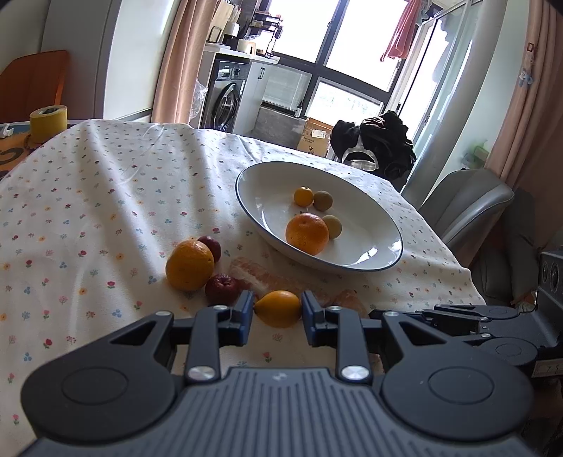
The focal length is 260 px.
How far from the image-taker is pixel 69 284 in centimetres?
15.4

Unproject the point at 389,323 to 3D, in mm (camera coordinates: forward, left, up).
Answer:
(84, -40, -32)

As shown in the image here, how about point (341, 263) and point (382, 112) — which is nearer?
point (341, 263)

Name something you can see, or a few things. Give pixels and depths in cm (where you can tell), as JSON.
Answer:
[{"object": "yellow tape roll", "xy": [48, 121]}, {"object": "tiny orange fruit", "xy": [303, 196], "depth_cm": 33.4}, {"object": "mandarin", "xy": [307, 233], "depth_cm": 24.6}, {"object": "white blue-rimmed plate", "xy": [246, 207], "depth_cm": 25.7}, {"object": "small yellow-orange fruit", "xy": [277, 314], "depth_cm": 13.0}, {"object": "grey chair", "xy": [464, 207]}]

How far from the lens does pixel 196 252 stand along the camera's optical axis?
184mm

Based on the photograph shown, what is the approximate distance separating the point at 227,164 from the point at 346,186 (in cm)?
18.3

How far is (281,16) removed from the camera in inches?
79.38

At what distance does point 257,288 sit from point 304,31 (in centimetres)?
295.9

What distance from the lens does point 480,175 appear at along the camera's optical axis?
942 millimetres

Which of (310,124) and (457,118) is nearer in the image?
(457,118)

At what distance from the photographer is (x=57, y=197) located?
21.3cm

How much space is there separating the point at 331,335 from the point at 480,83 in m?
1.449

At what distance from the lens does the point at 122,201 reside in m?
0.231

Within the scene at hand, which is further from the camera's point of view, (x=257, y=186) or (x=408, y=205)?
(x=408, y=205)

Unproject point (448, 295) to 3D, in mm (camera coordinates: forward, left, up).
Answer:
(301, -234, -84)

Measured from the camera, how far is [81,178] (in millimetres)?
253

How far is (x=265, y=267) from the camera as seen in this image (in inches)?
9.58

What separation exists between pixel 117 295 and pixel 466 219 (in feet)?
3.453
